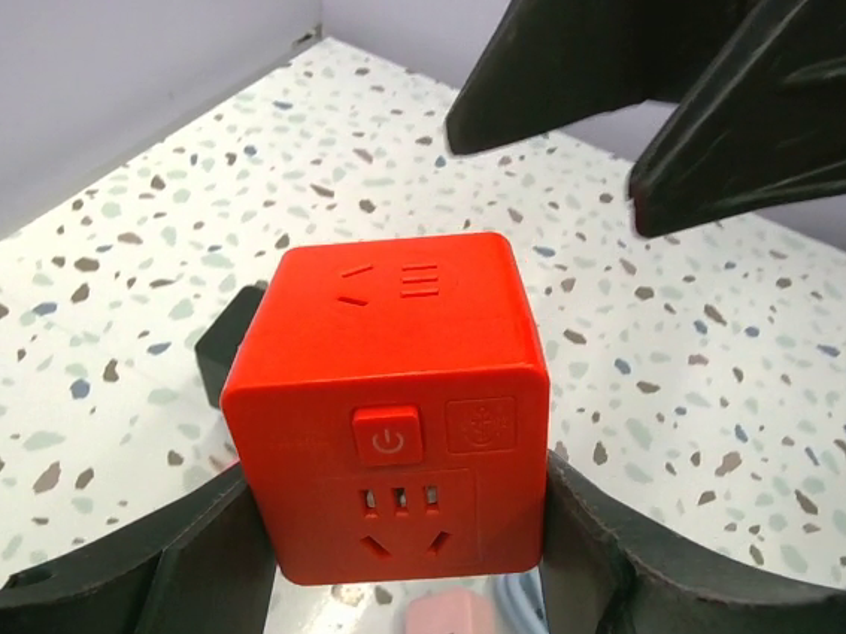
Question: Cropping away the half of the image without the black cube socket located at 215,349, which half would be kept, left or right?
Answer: Left

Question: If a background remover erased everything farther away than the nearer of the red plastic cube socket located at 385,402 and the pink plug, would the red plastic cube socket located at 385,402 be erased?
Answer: No

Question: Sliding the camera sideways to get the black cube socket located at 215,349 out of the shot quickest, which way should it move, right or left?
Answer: Right

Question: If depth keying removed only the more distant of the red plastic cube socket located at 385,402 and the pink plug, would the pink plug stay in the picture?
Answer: No

